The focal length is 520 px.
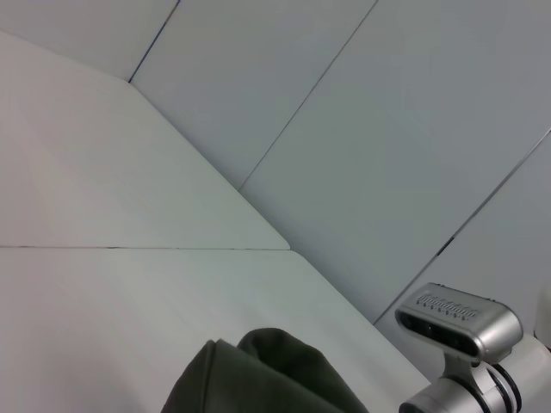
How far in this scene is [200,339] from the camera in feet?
1.788

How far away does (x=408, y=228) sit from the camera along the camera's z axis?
36.90 inches

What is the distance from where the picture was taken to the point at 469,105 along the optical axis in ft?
2.959

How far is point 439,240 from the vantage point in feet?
2.995

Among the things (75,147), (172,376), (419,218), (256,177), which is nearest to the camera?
(172,376)

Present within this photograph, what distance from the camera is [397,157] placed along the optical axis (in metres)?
0.952

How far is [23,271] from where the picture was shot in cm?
46.4

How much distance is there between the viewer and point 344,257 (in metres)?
0.987

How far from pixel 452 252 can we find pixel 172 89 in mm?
690

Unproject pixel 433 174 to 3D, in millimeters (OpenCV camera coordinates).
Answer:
(286, -63, 923)

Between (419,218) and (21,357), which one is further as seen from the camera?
(419,218)

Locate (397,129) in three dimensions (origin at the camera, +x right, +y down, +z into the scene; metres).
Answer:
(0.231, -0.147, 0.955)

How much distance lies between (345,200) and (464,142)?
0.230 m

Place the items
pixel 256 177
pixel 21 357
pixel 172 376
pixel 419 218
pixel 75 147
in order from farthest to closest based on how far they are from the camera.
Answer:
1. pixel 256 177
2. pixel 419 218
3. pixel 75 147
4. pixel 172 376
5. pixel 21 357

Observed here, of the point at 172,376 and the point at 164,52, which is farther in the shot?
the point at 164,52

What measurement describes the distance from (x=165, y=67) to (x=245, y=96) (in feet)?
0.727

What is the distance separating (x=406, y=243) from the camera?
0.937m

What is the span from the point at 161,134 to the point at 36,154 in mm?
412

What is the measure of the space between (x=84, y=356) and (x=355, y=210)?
64.9 cm

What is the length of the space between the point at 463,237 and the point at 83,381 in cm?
68.8

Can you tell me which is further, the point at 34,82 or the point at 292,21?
the point at 292,21

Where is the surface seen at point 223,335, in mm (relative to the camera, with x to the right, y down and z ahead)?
(-51, 139, 582)

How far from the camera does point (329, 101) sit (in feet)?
3.333
